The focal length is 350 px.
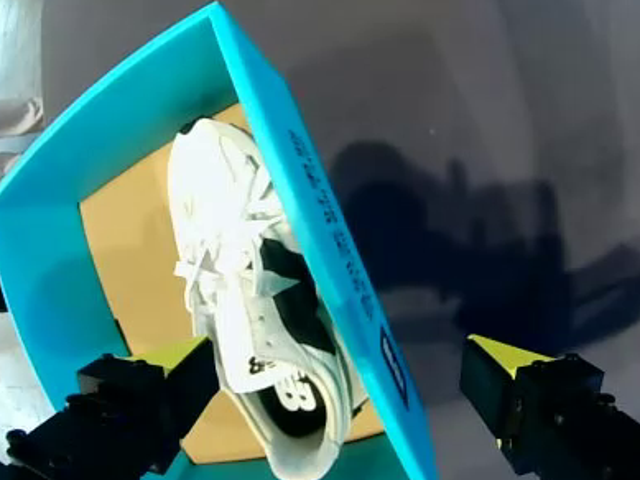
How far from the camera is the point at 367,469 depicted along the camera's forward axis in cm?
27.2

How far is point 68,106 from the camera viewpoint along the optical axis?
1.151 ft

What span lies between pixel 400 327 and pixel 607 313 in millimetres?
232

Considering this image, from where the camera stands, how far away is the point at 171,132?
0.30m

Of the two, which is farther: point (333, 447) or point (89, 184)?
point (89, 184)

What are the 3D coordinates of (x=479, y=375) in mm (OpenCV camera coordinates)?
(46, 41, 90)

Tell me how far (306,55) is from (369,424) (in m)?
0.37

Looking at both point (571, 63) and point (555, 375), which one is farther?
point (571, 63)

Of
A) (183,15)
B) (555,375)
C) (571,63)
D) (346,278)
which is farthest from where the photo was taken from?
(183,15)

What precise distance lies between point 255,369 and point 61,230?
28.2cm

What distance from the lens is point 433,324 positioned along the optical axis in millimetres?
301

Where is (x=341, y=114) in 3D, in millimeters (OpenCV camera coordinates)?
(18, -112, 297)

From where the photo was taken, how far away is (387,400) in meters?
0.17

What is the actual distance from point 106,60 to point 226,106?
0.21 meters

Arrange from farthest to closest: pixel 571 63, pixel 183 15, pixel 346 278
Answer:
pixel 183 15 → pixel 571 63 → pixel 346 278

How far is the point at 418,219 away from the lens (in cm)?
29.5

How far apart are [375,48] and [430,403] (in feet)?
1.14

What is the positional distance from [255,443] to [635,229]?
47.9cm

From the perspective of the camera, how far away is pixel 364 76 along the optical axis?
0.950 ft

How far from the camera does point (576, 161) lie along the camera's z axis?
263mm

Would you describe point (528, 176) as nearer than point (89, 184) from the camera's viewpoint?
Yes

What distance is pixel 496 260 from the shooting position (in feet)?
0.94

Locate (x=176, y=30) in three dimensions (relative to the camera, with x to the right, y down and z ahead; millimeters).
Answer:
(-89, -124, 170)
